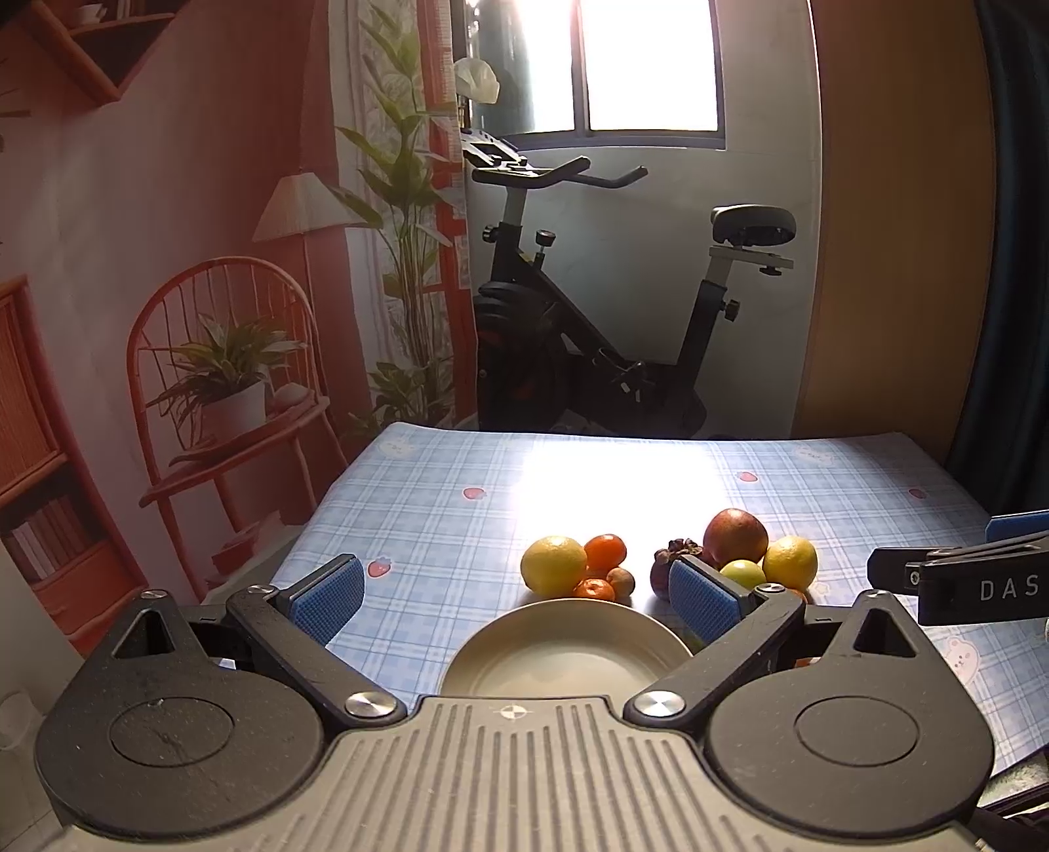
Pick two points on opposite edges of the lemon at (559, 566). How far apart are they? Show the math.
Real span ≈ 5.7 cm
Endpoints: (520, 566), (585, 566)
Span in pixels = 585 − 520 = 65 px
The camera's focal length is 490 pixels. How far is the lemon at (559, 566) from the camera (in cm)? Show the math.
Depth = focal length × real span / span in pixels = 490 × 5.7 / 65 = 43.0 cm
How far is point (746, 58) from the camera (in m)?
0.931
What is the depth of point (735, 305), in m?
1.007
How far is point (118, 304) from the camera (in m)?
0.553
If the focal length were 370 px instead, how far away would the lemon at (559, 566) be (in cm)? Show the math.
Depth = focal length × real span / span in pixels = 370 × 5.7 / 65 = 32.4 cm
